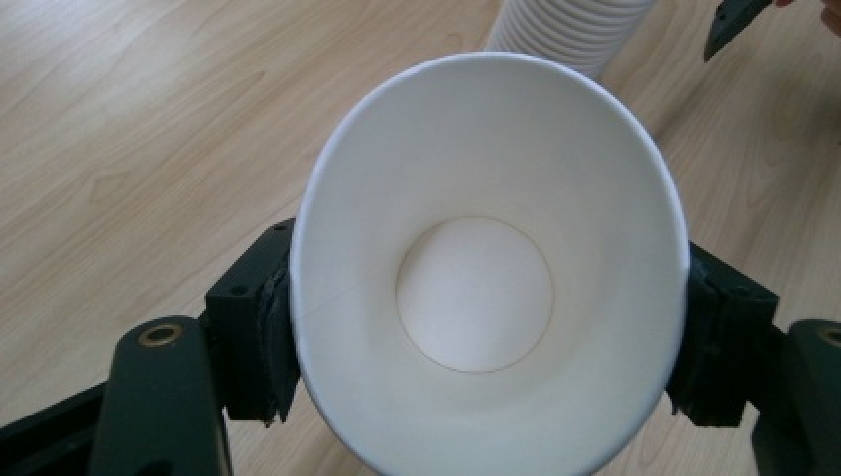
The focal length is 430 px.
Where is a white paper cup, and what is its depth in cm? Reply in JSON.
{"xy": [488, 258], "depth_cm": 13.3}
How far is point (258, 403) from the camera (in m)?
0.074
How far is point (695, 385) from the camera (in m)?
0.075
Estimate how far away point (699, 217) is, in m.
0.267
